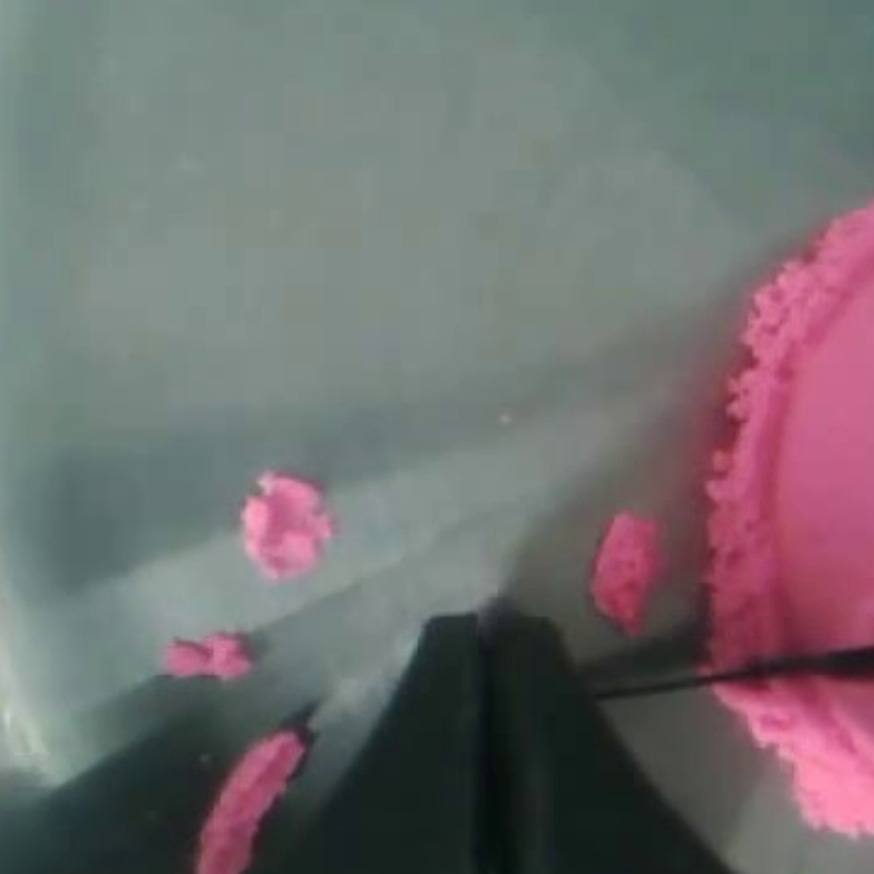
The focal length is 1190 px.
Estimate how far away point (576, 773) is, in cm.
8.6
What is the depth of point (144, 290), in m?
0.115
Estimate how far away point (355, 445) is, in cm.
11.8
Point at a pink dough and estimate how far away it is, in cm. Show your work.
Location: (627, 569)
Edge pixels: (610, 618), (642, 521)
Apparent size = √((642 − 610)² + (618 − 521)²) = 102 px
Physical size ≈ 1.0 cm
Depth = focal length × physical size ÷ apparent size = 1190 × 1.0 ÷ 102 = 11.7 cm
